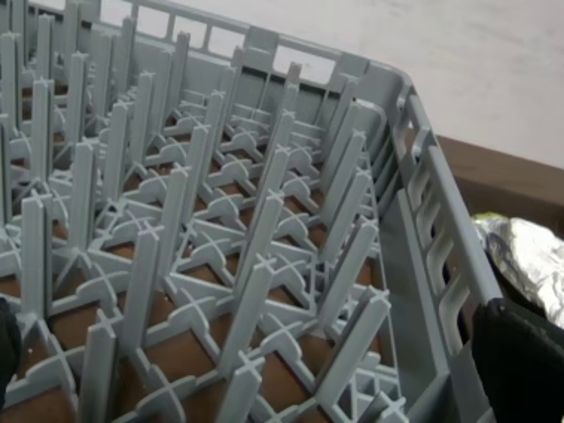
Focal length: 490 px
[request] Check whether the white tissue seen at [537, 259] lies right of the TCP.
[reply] Yes.
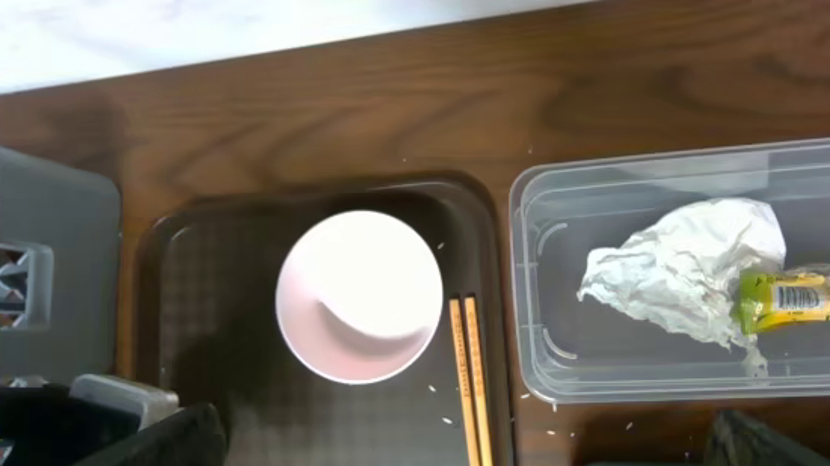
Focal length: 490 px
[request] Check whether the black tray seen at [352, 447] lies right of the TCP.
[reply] No.
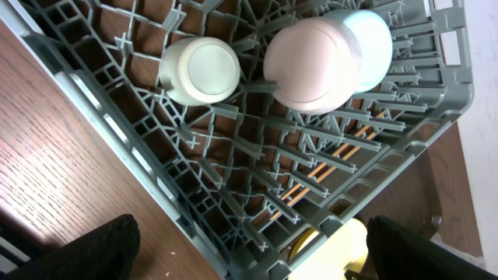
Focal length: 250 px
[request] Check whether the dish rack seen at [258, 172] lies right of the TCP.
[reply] Yes.
